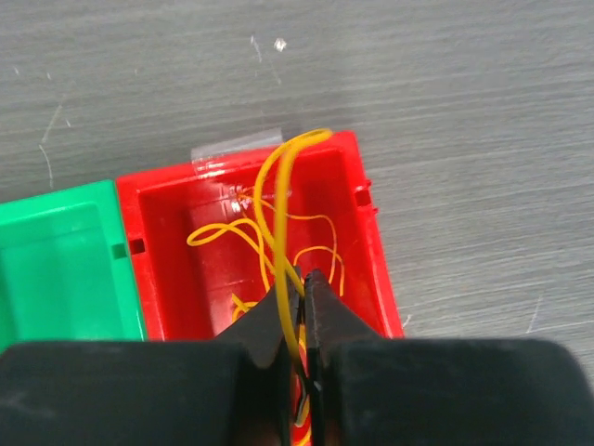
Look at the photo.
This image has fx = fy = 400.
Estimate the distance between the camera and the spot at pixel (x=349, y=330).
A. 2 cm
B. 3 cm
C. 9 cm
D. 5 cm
C

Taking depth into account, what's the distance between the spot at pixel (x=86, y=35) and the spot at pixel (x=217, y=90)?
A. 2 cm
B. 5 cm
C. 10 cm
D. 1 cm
C

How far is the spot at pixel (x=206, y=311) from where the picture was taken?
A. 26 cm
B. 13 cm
A

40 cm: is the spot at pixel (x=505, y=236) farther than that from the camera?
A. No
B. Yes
A

